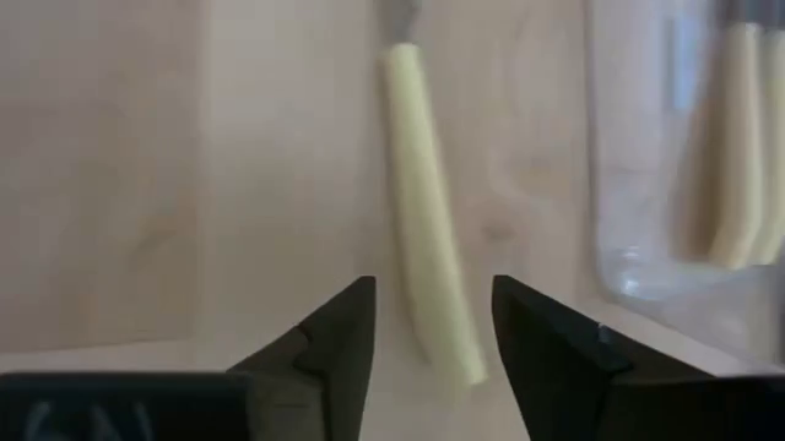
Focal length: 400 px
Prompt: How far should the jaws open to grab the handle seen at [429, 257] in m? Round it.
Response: 0.02 m

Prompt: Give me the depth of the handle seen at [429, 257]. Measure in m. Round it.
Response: 0.14 m

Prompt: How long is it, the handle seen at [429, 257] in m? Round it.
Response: 0.12 m

